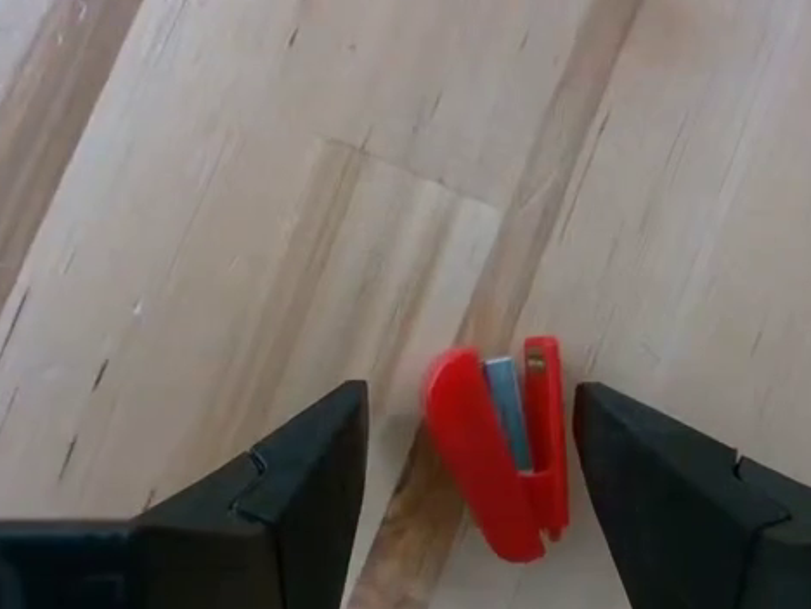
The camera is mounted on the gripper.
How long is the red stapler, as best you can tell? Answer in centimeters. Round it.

4

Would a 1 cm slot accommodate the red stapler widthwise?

No.

